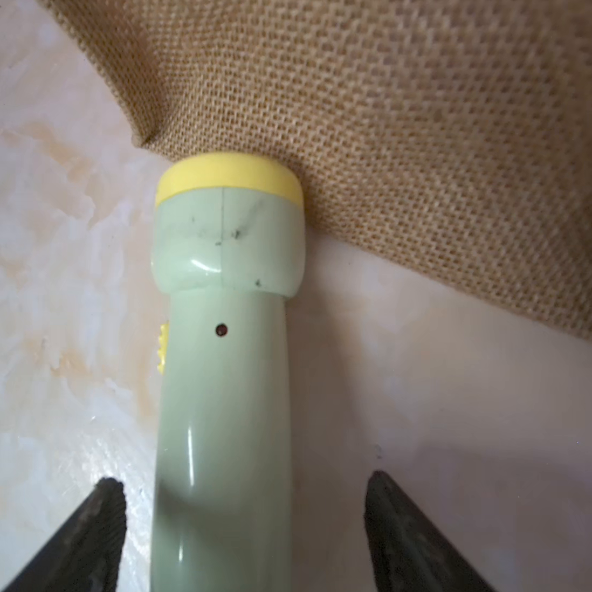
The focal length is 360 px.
To grab the tote bag at (439, 121), should the gripper move toward the right or left side of the image? right
Which way should the camera pan to bring the tote bag at (439, 121) to the middle of the frame: left or right? right
